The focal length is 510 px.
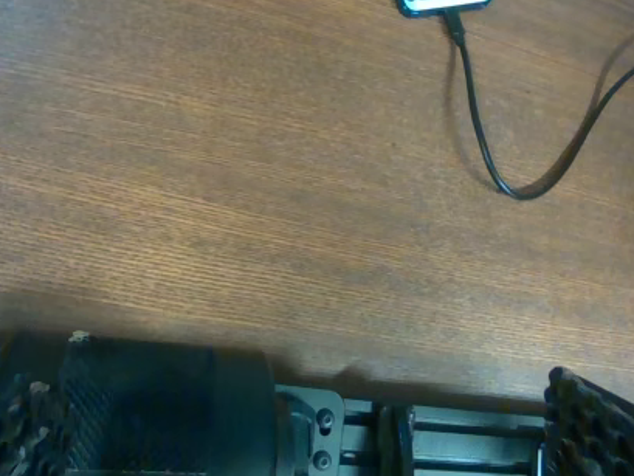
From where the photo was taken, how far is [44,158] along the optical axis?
265mm

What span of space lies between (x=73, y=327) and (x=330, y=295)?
14.0 cm

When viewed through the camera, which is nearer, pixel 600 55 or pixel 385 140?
pixel 385 140

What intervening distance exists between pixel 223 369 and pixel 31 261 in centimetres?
17.5

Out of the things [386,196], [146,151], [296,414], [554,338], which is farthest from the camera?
[554,338]

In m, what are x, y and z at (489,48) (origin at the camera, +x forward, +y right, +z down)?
(0.364, 0.126, -0.138)

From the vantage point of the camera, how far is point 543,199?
35.7 centimetres

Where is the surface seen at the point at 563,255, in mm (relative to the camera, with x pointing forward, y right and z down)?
(355, 174, 12)

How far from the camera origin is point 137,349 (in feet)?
0.43

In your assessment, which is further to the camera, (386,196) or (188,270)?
(386,196)

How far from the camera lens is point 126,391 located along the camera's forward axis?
0.12 m

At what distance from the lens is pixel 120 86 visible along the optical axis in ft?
0.93

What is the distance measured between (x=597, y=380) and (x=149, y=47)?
0.36 meters

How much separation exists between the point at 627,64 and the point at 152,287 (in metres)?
0.40

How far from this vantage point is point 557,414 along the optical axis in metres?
0.09

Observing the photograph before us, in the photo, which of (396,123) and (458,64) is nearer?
(396,123)

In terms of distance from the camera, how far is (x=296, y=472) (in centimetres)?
25.7

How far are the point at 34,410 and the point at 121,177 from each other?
209mm

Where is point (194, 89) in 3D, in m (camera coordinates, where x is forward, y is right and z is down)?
(0.295, -0.072, -0.088)

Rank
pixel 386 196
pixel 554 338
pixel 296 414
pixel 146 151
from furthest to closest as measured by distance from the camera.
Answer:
pixel 554 338 > pixel 386 196 > pixel 146 151 > pixel 296 414

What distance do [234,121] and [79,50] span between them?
94 mm

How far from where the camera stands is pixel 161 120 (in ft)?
0.94

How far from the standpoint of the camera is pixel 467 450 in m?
0.31
